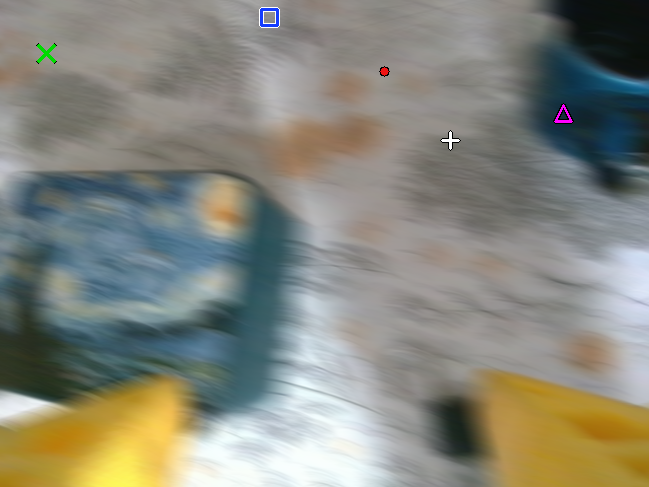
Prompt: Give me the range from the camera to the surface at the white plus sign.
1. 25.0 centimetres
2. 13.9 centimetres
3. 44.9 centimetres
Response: 1

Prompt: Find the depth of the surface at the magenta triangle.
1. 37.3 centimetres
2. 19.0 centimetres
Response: 2

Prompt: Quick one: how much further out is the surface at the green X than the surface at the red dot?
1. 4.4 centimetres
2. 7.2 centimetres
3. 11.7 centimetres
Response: 3

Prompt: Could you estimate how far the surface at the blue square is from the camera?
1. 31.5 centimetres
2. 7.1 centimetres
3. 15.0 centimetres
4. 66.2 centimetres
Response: 1

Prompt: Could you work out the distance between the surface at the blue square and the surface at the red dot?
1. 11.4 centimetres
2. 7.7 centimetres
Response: 1

